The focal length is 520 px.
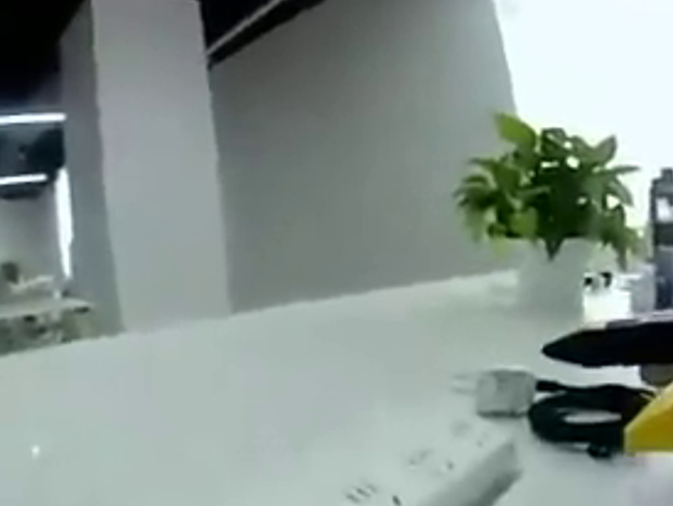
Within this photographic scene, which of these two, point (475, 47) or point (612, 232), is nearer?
point (612, 232)

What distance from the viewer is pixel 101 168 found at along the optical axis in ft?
9.280

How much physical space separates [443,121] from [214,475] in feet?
8.522

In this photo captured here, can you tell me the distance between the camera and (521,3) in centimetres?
233.9

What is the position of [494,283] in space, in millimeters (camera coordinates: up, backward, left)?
(-67, -1340, -423)

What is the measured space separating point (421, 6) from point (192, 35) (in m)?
1.531

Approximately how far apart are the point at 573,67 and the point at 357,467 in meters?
2.533

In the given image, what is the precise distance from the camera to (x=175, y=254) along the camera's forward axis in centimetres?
310.8

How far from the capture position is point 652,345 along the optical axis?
28.5cm

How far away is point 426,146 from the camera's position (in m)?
2.726

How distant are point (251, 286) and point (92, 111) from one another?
1624 mm

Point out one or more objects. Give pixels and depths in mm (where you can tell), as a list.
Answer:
- potted plant [548,202]: 882 mm
- coiled black cable [590,411]
- small charger [502,391]: 369 mm

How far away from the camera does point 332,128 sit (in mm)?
3096

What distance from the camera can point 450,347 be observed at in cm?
59.2

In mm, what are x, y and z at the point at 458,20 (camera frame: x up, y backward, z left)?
(1235, -2527, -692)

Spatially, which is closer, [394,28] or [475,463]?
[475,463]

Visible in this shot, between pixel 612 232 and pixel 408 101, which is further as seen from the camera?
pixel 408 101

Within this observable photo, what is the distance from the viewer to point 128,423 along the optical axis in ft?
1.163
